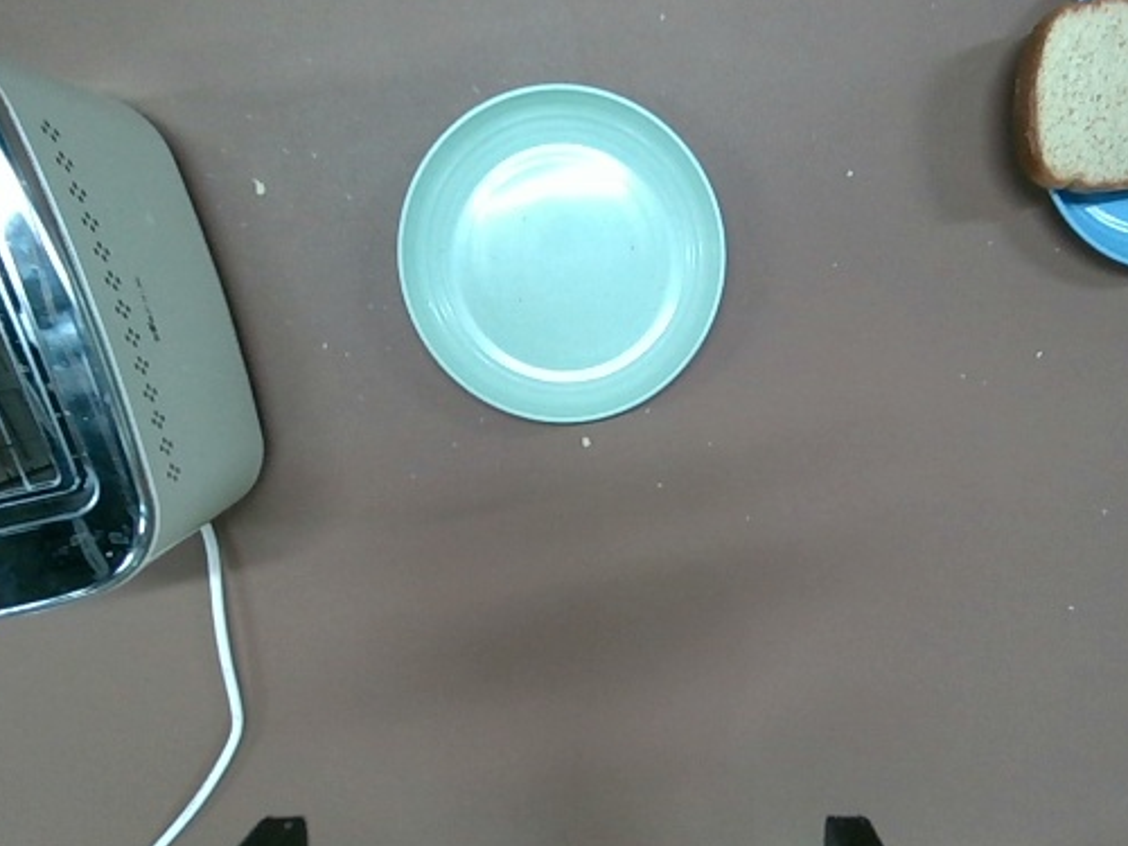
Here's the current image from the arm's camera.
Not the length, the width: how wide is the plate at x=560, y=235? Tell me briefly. 19.8 cm or so.
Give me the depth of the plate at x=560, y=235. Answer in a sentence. It's 54.3 cm away.
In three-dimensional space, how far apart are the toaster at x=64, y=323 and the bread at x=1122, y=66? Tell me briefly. 57.9 cm
